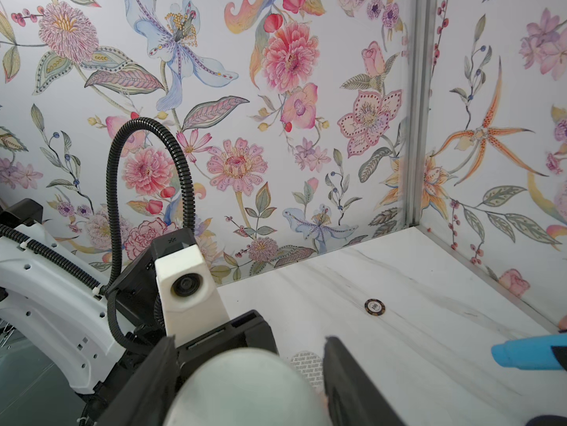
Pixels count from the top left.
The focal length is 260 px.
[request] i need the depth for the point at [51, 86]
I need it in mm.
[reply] Depth: 476 mm.
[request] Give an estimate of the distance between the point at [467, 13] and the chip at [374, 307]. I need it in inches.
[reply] Roughly 22.3 in.
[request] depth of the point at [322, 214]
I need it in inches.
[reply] Approximately 31.4 in.
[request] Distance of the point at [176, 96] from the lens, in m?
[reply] It's about 0.553 m away.
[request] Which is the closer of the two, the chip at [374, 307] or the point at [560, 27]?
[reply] The point at [560, 27] is closer.
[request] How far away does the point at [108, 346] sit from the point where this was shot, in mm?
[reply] Around 259 mm.
